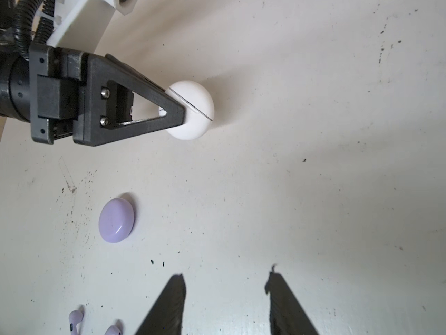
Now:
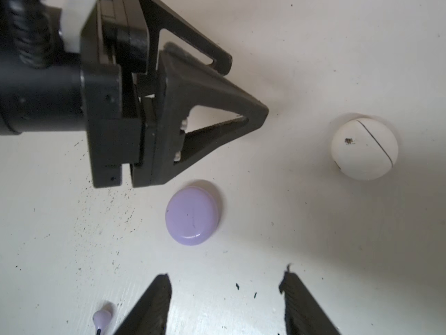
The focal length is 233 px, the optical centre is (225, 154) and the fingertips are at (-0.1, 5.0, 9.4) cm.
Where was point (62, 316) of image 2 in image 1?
[57, 325]
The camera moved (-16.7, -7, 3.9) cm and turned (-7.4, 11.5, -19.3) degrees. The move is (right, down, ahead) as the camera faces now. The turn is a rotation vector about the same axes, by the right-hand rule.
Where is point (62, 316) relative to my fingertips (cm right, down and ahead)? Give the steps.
Match in image 1: (57, 325)
Lens distortion: small
With the camera's turn undone = (57, 325) rotated by (7.4, -11.5, 19.3) degrees = (-62, 233)
Shift in x = -62 − 62 = -124 px
Pixels from centre = -62 − 225 = -287 px
Depth = (focal length × move right − pixels from centre × move ahead) / shift = (233 × (-16.7) − (-287) × 3.9) / (-124) = (-3891.1 − (-1119.3)) / (-124) = -2771.8 / (-124) = 22.4 cm
Right of the camera ≈ -15.8 cm
Down from the camera ≈ 14.7 cm
Offset = (right, down, depth) − fingertips = (-15.8, 14.7, 22.4) − (-0.1, 5.0, 9.4) = (-15.7, 9.7, 13.0) cm
Between the fingers? no
